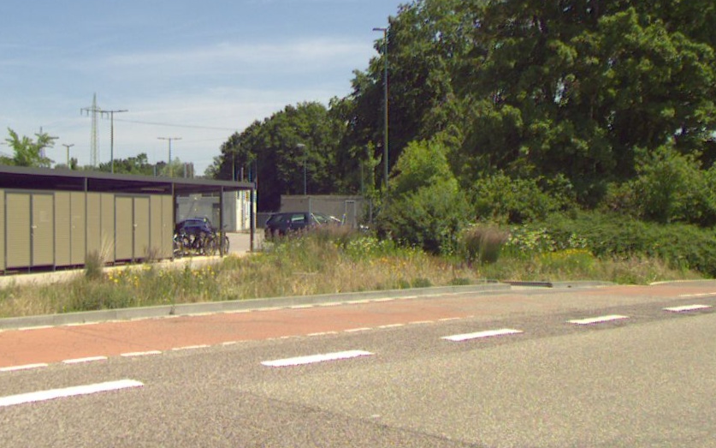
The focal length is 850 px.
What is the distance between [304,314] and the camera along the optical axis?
488 inches

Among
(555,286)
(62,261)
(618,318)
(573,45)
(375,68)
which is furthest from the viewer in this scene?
(375,68)

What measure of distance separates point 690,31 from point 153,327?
77.8ft

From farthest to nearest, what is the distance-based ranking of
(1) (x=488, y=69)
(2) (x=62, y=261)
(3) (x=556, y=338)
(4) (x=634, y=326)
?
(1) (x=488, y=69), (2) (x=62, y=261), (4) (x=634, y=326), (3) (x=556, y=338)

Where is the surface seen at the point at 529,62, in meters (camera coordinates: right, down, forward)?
(5.88, -5.49, 32.10)

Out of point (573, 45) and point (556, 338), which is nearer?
point (556, 338)

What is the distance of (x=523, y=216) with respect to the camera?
2795cm

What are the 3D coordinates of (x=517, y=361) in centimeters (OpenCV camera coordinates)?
(154, 134, 916)

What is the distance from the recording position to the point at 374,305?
1426 centimetres

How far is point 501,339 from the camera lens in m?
10.5

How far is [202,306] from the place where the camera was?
12704 mm

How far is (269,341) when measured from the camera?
32.2ft

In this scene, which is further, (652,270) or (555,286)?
(652,270)

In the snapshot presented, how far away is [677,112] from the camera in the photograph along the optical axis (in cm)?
2828

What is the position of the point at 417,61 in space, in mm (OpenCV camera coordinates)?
(3499, -9741, 54728)

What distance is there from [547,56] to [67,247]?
703 inches

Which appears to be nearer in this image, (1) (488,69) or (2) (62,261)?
(2) (62,261)

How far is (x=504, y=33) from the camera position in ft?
121

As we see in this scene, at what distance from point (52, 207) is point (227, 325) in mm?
13878

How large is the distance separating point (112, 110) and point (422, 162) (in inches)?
1303

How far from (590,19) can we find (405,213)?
412 inches

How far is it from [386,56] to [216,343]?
153ft

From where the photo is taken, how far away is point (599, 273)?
891 inches
